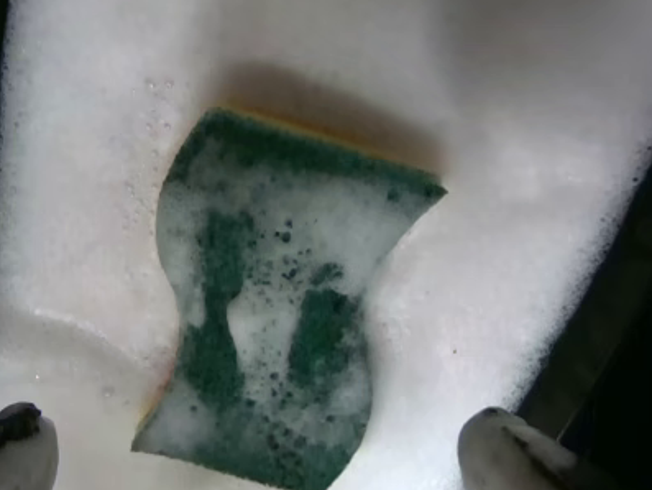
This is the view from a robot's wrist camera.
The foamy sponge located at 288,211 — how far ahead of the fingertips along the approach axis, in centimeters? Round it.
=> ~6 cm
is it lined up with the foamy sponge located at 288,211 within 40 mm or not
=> Yes
